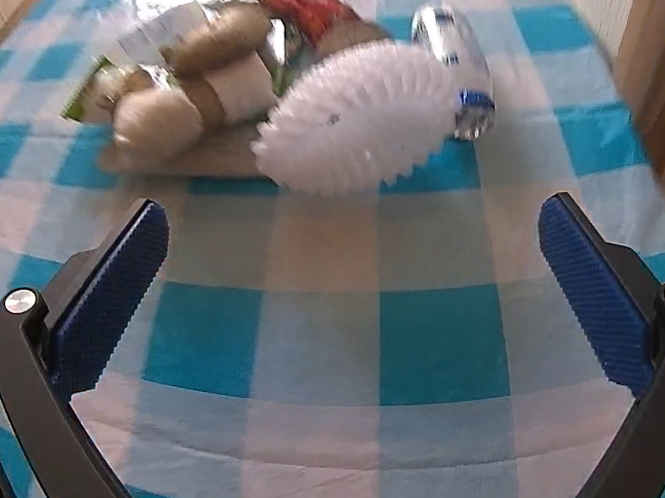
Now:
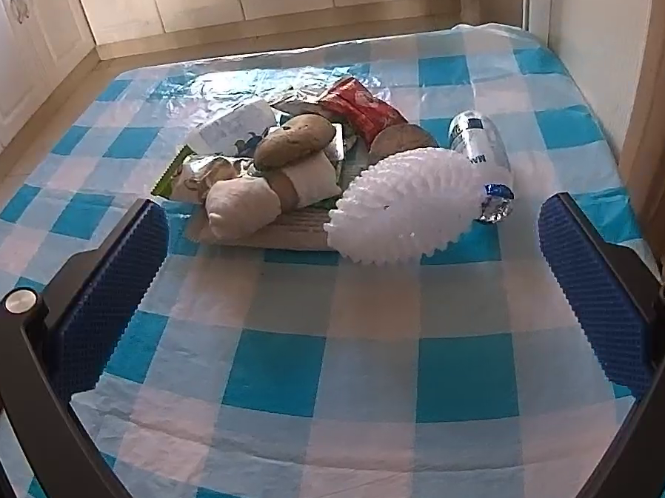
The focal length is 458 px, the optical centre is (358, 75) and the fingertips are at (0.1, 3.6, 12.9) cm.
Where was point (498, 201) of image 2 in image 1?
[476, 113]
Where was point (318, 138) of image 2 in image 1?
[248, 35]
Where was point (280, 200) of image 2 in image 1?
[201, 115]
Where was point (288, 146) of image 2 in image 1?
[211, 46]
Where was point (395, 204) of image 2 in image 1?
[343, 115]
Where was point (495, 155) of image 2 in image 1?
[470, 55]
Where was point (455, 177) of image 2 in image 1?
[421, 81]
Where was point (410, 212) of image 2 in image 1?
[364, 126]
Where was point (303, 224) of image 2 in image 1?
[232, 145]
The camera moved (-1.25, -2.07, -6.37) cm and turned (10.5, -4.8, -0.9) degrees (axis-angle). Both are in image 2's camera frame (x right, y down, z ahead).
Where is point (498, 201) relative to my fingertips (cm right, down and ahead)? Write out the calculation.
In image 1: (476, 113)
Lens distortion: too large to triangulate
Depth by eye ≈ 28.7 cm
Right of the camera ≈ 9.4 cm
Down from the camera ≈ 8.4 cm
Offset = (right, down, depth) − fingertips = (9.4, 8.4, 28.7) − (0.1, 3.6, 12.9) = (9.3, 4.8, 15.8) cm
Between the fingers? no
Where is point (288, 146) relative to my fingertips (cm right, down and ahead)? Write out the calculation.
In image 1: (211, 46)
Lens distortion: too large to triangulate
Depth by eye ≈ 31.2 cm
Right of the camera = (x − centre x) × depth ÷ focal length = (288 − 358) × 31.2 ÷ 458 = -4.8 cm
Down from the camera = (y − centre y) × depth ÷ focal length = (146 − 75) × 31.2 ÷ 458 = 4.8 cm
Offset = (right, down, depth) − fingertips = (-4.8, 4.8, 31.2) − (0.1, 3.6, 12.9) = (-4.9, 1.2, 18.3) cm
Between the fingers? no
